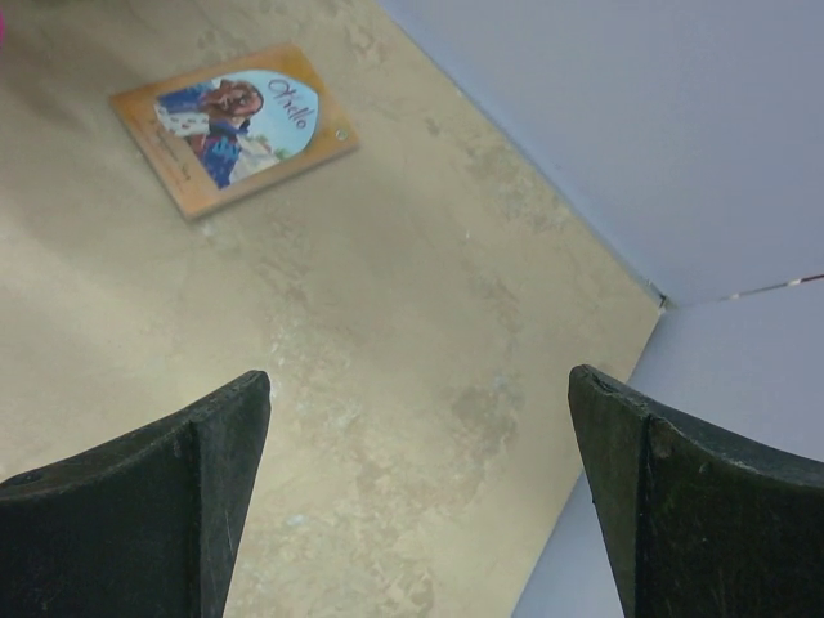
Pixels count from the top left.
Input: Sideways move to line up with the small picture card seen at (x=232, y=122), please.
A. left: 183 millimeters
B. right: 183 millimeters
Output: A
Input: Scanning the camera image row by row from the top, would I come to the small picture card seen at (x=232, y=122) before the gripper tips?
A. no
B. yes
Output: B
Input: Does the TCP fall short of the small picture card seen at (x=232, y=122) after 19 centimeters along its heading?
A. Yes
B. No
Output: A
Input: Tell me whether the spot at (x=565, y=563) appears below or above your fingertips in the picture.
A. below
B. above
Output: A
